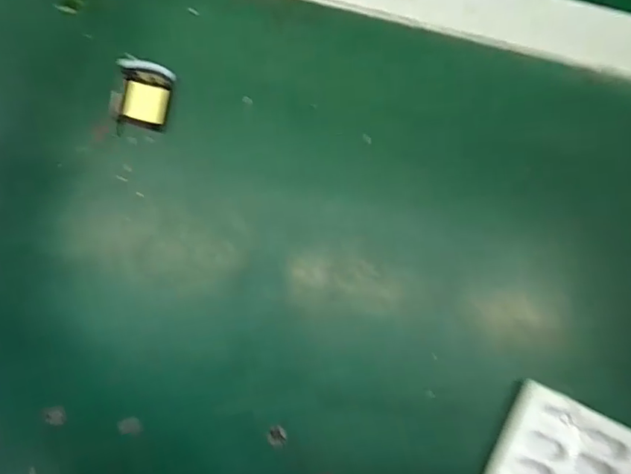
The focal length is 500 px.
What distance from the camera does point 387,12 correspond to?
0.408 m

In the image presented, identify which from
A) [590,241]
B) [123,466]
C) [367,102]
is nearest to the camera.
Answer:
[123,466]

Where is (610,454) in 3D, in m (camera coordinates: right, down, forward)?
(0.229, 0.170, 0.394)

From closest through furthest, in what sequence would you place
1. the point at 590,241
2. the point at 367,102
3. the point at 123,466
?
1. the point at 123,466
2. the point at 367,102
3. the point at 590,241

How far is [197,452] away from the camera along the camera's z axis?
367 millimetres

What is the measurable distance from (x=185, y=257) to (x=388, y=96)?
0.678 ft

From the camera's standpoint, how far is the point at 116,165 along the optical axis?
14.43 inches

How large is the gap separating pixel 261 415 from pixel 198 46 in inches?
11.09

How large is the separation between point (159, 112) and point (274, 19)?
0.363 ft

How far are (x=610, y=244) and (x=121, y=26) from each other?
435 mm

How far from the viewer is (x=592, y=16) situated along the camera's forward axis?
1.483ft

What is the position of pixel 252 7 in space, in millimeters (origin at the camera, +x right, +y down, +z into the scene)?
(-48, -170, 390)

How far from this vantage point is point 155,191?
1.230 ft

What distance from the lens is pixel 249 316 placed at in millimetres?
387

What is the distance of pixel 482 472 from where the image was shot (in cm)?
38.5

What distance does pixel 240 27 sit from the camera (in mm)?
387

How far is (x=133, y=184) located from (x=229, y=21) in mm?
141

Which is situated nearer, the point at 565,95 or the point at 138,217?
the point at 138,217

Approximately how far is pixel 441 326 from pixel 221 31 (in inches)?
11.12

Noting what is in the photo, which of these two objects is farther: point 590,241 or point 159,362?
point 590,241

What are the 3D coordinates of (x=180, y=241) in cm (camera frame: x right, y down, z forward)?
(-10.3, 0.4, 38.0)

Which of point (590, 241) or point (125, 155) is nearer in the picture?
point (125, 155)

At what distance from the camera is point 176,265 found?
0.379 meters
